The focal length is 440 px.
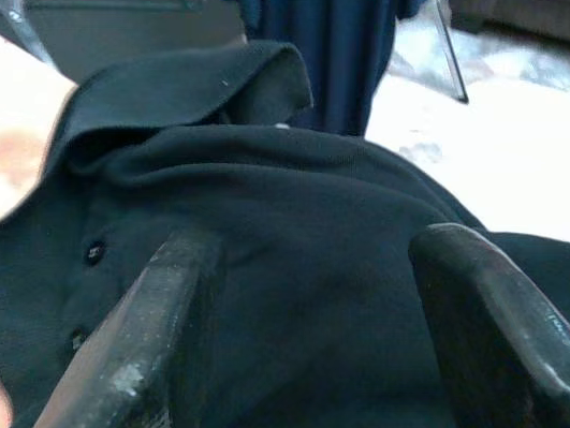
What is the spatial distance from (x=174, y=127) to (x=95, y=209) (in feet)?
0.142

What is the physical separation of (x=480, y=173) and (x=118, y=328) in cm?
121.2

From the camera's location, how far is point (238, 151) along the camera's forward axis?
0.506ft

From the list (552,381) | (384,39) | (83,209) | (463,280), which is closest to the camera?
(552,381)

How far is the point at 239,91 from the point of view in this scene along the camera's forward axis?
7.44 inches

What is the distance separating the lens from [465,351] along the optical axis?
74 millimetres

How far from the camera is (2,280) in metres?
0.147

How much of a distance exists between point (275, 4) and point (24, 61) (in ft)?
2.117

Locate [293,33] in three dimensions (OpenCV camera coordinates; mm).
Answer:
(18, -376, 913)

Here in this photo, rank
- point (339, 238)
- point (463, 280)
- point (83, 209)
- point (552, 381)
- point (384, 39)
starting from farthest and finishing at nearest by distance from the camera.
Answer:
point (384, 39) > point (83, 209) > point (339, 238) > point (463, 280) > point (552, 381)

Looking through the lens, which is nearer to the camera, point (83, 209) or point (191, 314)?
point (191, 314)

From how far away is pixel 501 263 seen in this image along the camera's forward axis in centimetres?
7.3

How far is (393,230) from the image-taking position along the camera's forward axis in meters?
0.133

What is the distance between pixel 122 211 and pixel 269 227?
60 millimetres

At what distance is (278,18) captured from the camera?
2.948 ft

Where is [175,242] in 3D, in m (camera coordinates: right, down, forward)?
(-0.021, 0.006, 0.082)

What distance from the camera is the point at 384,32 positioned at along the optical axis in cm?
92.0

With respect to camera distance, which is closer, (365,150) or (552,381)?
(552,381)

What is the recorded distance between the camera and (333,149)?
156mm

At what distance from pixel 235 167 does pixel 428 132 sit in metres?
1.228

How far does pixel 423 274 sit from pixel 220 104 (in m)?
0.111

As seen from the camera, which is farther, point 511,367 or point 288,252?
point 288,252

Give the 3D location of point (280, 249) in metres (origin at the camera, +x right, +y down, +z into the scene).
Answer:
(-0.001, 0.011, 0.133)
